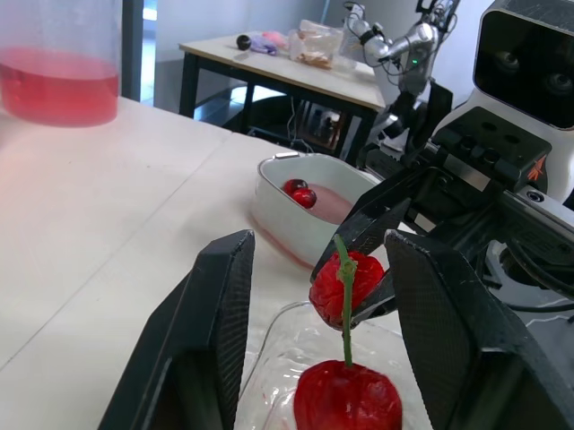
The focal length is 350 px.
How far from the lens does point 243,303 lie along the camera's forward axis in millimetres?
78

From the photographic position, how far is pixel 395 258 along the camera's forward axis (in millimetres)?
93

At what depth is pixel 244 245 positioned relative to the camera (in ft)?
0.274

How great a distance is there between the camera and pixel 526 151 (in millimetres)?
131

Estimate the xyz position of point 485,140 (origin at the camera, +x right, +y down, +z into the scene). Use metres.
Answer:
(0.074, -0.029, 0.136)

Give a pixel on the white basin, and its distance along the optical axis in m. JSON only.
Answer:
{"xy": [279, 210], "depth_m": 0.391}

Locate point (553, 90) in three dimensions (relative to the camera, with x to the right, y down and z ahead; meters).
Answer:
(0.085, -0.041, 0.115)

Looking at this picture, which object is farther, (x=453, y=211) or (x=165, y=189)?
(x=165, y=189)

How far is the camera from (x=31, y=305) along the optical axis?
277mm

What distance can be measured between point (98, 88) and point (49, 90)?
65 mm

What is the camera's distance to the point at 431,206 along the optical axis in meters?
0.148

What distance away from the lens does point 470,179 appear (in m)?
0.137

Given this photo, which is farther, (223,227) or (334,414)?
(223,227)

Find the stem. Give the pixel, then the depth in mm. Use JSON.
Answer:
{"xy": [346, 296], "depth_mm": 106}

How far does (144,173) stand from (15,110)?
0.744 ft

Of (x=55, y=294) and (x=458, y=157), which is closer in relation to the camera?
(x=458, y=157)

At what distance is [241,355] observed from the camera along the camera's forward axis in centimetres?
7.3

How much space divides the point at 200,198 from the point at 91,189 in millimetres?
128

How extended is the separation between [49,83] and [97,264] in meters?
0.335
